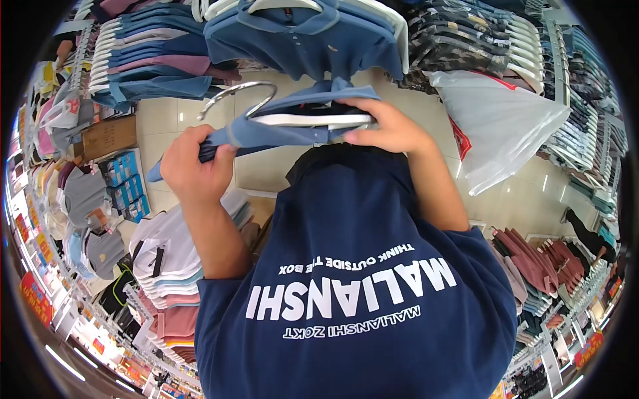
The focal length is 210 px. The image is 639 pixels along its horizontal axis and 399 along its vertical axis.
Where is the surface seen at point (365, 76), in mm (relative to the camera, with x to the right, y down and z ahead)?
(279, -788, 1089)

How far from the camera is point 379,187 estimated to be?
0.35m

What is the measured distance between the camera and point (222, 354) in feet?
0.55

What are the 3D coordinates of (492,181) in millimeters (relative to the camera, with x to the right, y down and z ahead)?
(417, -51, 369)

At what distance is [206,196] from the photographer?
0.701 feet

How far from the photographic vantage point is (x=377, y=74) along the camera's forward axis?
3.541 ft

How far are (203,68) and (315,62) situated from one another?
1.333 feet

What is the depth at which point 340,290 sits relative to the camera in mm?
198

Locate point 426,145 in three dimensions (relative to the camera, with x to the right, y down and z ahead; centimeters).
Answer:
(16.4, -9.0, 28.2)

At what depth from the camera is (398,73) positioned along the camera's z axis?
47.6cm

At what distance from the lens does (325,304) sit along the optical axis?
0.18m

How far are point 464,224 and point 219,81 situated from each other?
113.0 cm

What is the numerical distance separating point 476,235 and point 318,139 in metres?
0.32

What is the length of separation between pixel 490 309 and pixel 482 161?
1.264 feet

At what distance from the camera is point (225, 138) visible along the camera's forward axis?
171 mm

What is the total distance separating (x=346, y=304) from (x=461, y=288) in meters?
0.13

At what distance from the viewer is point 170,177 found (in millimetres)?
173
